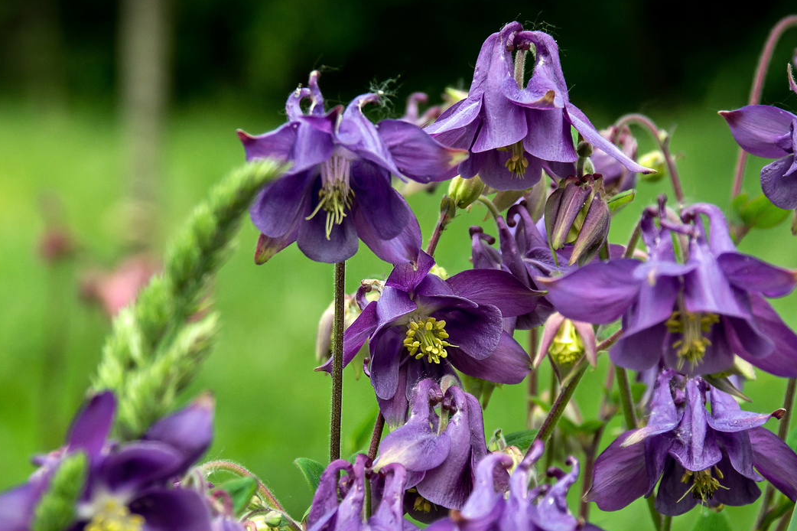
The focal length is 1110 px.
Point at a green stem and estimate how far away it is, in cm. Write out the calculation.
Position in the image: (338, 361)
Edges: (333, 457), (340, 262)
Apparent size = √((340 - 333)² + (457 - 262)²) = 195 px
True size ≈ 3.8 cm
Depth = focal length × true size / apparent size = 1110 × 3.8 / 195 = 21.6 cm
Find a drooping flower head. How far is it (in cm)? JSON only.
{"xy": [688, 301], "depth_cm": 19.5}
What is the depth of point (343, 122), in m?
0.21
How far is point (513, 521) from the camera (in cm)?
18.5
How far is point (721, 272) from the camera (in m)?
0.20
